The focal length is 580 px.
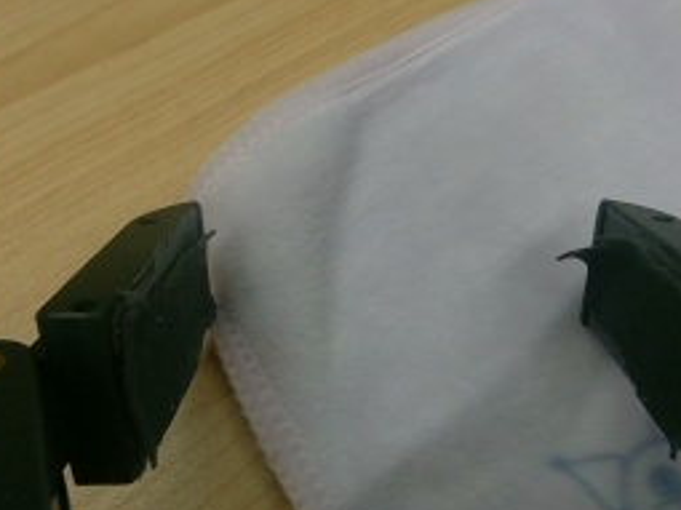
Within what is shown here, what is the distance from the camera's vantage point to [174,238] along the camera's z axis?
0.085 metres

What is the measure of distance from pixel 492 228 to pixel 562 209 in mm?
15

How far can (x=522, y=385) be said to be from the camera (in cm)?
9.4

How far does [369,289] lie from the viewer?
0.099 metres

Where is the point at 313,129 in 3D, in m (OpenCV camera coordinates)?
(-0.005, -0.024, 0.112)

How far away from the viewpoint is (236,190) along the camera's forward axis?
106mm

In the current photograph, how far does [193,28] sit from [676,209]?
116mm

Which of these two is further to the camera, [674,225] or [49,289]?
[49,289]

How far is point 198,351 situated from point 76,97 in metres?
0.076

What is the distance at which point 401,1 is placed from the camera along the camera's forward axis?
14.5 centimetres

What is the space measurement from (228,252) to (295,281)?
0.044ft

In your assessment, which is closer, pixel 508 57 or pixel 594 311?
pixel 594 311

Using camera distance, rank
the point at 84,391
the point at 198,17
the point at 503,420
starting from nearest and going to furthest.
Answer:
the point at 84,391, the point at 503,420, the point at 198,17

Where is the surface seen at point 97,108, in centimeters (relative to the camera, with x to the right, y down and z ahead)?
(-5.5, -3.3, 13.2)

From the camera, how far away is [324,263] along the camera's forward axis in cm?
10.1

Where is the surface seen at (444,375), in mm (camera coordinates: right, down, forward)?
(17, 20, 94)

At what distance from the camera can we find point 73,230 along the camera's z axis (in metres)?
0.120

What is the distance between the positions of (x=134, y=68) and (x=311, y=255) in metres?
0.071

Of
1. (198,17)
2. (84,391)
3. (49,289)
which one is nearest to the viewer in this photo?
(84,391)

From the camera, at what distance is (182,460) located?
10.1 cm

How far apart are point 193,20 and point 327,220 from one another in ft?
0.240

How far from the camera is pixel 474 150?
113mm
